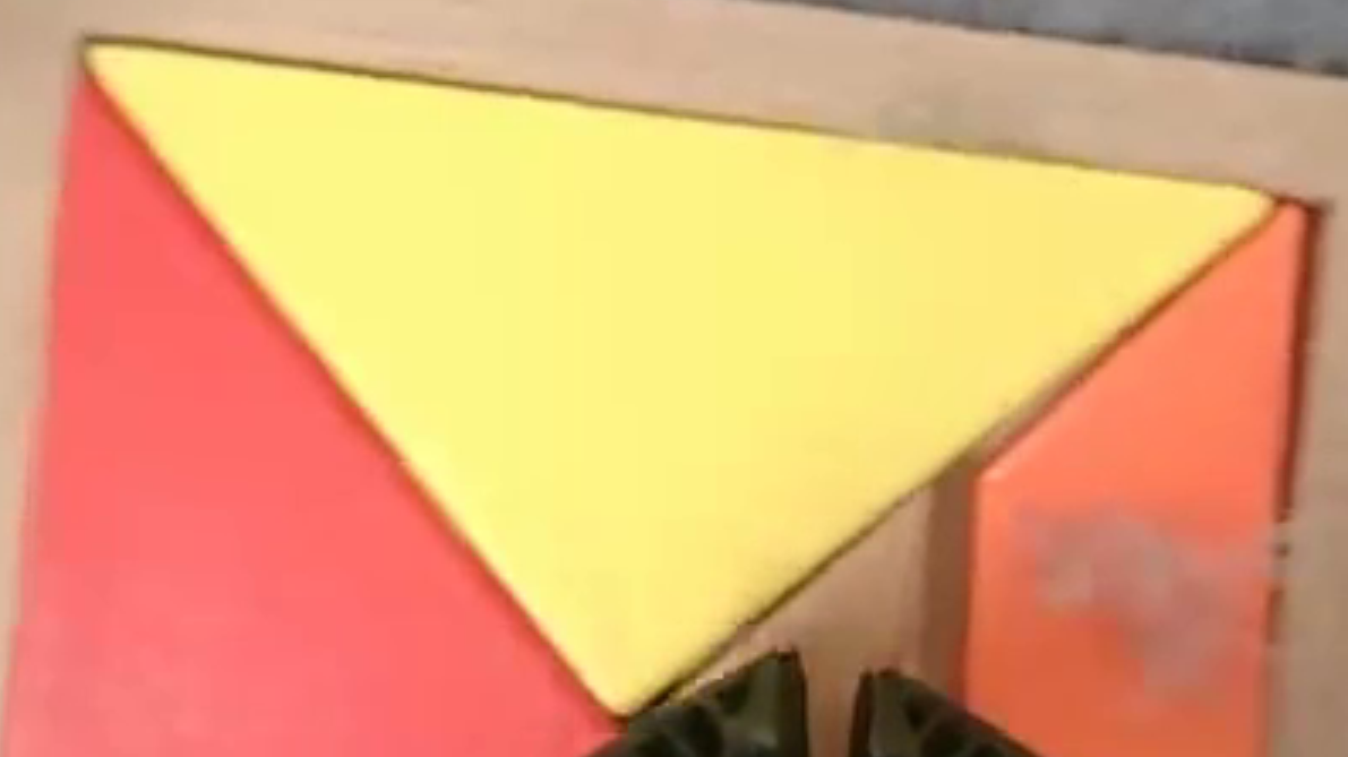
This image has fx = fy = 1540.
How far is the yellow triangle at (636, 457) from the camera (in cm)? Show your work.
Real size ≈ 4.9 cm
Endpoints: (605, 702), (681, 117)
Size in pixels = √((681 - 605)² + (702 - 117)²) = 590 px
Depth = focal length · real size / size in pixels = 1540 · 4.9 / 590 = 12.8 cm
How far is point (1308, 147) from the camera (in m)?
0.129
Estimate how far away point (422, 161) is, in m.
0.126
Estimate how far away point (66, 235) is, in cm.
12.5
